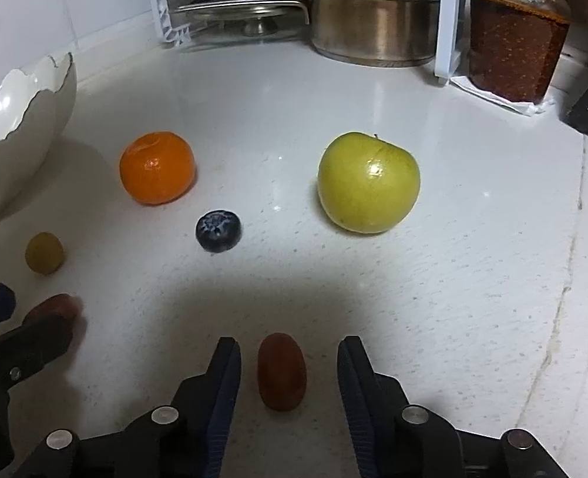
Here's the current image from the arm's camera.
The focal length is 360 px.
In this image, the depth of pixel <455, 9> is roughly 238 millimetres.
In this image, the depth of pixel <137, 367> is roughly 130 millimetres.
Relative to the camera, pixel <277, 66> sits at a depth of 356 millimetres.
